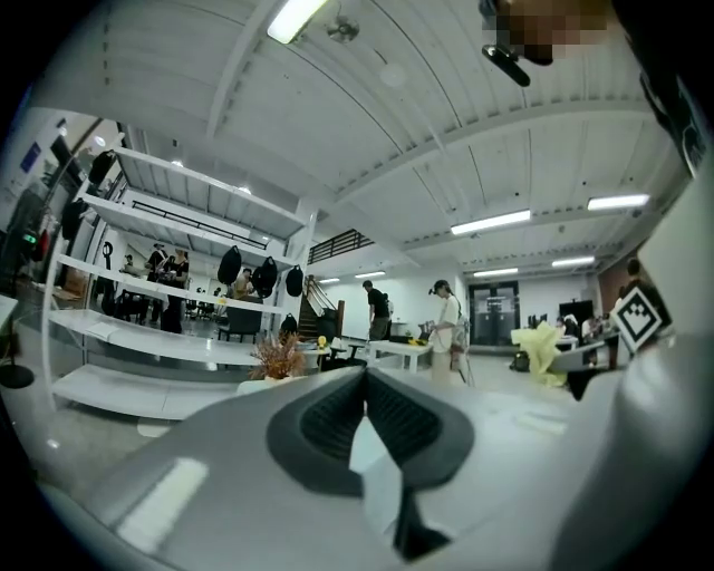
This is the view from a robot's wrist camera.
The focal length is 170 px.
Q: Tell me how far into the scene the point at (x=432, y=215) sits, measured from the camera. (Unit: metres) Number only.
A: 2.86
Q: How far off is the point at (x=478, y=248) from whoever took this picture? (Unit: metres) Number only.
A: 3.68
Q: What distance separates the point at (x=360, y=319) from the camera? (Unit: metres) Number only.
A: 5.40
